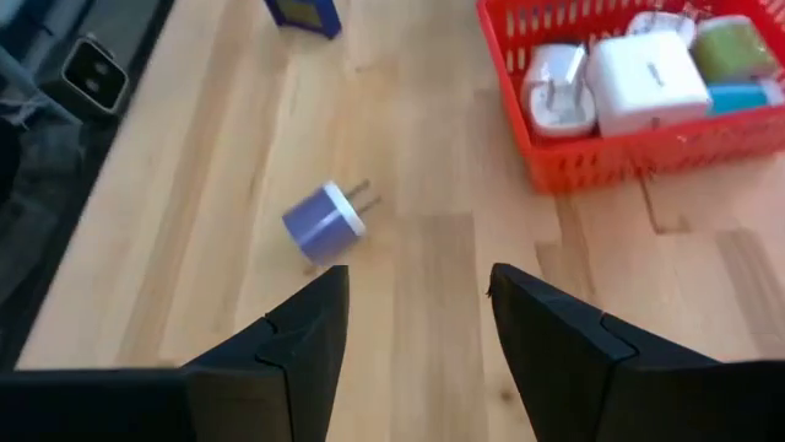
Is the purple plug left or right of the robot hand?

Left.

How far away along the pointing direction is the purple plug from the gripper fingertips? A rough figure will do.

10 cm.

